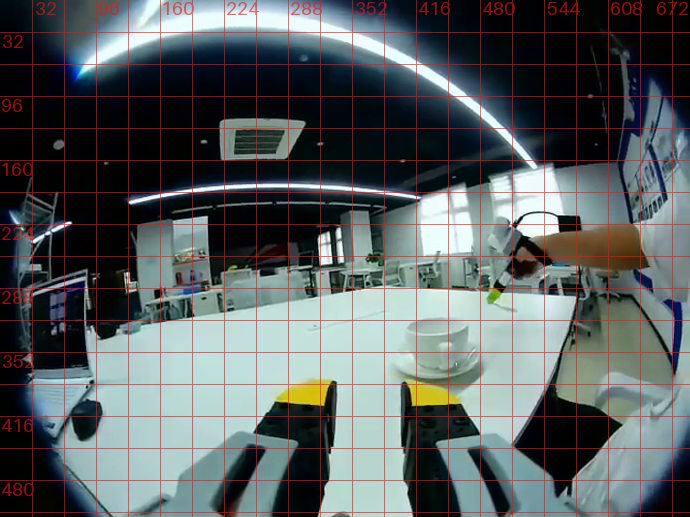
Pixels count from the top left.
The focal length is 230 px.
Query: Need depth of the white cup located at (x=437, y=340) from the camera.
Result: 0.30 m
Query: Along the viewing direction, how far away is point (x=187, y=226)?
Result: 3.18 m
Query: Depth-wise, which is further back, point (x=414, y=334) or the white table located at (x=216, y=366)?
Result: The white table located at (x=216, y=366)
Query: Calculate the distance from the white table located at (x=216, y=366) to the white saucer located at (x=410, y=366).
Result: 0.39 m
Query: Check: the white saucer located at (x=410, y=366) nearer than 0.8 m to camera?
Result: Yes
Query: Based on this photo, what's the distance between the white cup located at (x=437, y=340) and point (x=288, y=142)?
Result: 2.85 m
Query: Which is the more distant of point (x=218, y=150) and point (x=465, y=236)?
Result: Point (x=465, y=236)
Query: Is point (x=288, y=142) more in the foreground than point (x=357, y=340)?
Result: No
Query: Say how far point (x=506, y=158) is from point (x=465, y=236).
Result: 2.26 m
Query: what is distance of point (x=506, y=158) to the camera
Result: 3.31 m
